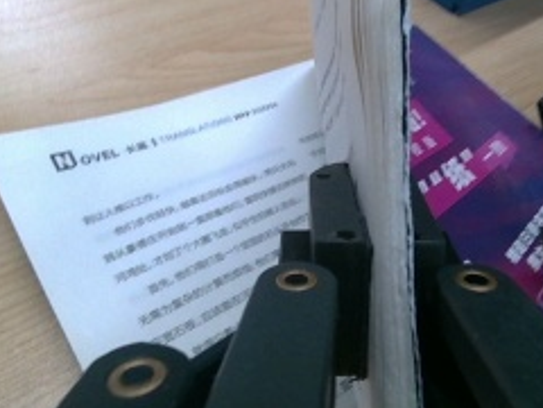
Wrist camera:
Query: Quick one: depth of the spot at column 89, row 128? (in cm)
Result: approx. 16.3 cm
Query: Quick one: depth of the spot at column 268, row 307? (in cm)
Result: approx. 7.1 cm
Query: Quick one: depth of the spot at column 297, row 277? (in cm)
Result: approx. 7.9 cm
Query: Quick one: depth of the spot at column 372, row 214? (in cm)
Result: approx. 8.7 cm
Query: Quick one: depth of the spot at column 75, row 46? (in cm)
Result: approx. 20.2 cm
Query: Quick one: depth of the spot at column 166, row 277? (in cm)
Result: approx. 14.4 cm
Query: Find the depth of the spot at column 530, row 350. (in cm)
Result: approx. 5.7 cm
